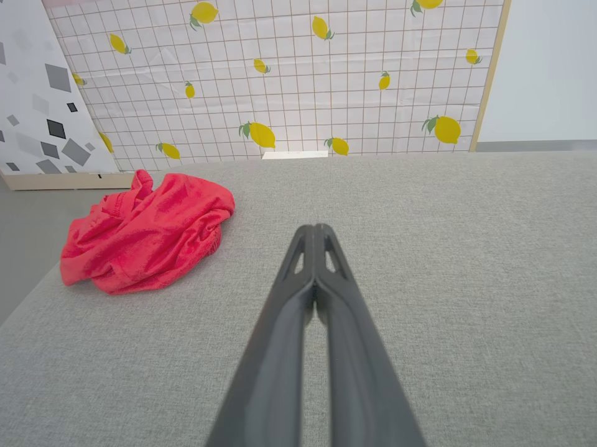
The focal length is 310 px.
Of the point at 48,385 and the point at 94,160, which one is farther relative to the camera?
the point at 94,160

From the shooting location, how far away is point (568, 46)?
838mm

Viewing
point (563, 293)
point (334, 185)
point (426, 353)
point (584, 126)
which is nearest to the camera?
point (426, 353)

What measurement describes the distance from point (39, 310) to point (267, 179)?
299 mm

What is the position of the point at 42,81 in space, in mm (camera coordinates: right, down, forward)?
(-812, -452, 920)

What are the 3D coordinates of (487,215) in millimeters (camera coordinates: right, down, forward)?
(209, -10, 330)

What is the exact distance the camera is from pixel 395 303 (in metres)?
0.257

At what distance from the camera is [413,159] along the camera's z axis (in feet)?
1.535

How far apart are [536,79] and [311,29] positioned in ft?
2.385

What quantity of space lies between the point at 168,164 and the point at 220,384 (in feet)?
3.311

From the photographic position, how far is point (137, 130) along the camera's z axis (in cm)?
100.9

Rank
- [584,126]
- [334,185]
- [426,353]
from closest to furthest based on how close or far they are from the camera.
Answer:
[426,353] < [334,185] < [584,126]

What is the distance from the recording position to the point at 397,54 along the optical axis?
0.798 m

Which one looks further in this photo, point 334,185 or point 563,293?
point 334,185

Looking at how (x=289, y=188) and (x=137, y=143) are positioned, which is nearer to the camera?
(x=289, y=188)

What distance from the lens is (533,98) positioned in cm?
94.2

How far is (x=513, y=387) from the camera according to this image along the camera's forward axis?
8.02 inches

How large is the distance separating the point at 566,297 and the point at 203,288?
0.318 metres

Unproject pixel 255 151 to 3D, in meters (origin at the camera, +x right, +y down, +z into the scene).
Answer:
(-0.147, -0.246, 1.022)

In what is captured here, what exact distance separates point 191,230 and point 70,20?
0.936 m

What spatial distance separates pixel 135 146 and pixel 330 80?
0.707m

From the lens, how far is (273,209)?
37.5cm

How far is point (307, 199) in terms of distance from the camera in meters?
0.385
